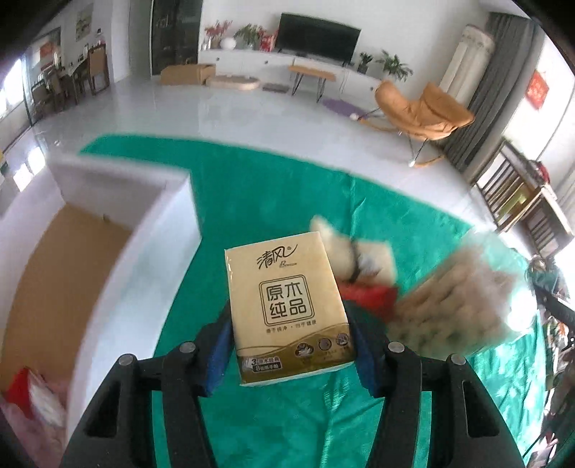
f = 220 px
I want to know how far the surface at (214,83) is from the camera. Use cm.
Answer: 183.6 cm.
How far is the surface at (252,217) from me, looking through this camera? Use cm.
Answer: About 28.6 cm from the camera.
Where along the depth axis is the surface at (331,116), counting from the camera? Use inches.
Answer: The depth is 72.0 in.
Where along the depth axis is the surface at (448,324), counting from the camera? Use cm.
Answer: The surface at (448,324) sits about 14.0 cm away.
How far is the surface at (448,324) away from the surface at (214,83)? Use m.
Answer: About 2.671 m.
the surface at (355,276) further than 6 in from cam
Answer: yep
